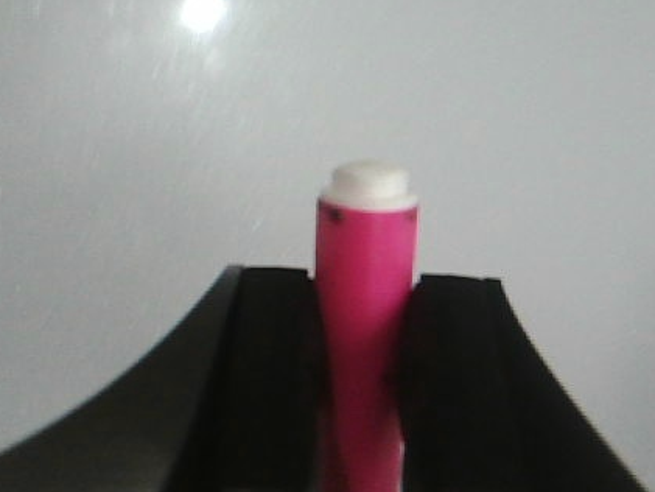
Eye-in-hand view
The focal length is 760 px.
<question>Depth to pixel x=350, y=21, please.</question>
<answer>Pixel x=350, y=21 sits about 254 mm away.</answer>
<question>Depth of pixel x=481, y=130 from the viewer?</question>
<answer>250 mm.</answer>
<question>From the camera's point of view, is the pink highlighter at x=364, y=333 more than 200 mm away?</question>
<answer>no</answer>
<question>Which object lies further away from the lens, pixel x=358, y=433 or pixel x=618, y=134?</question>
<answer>Pixel x=618, y=134, by depth.</answer>
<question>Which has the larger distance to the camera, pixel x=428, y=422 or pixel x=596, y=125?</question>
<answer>pixel x=596, y=125</answer>
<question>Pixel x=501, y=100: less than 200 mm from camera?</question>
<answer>no</answer>
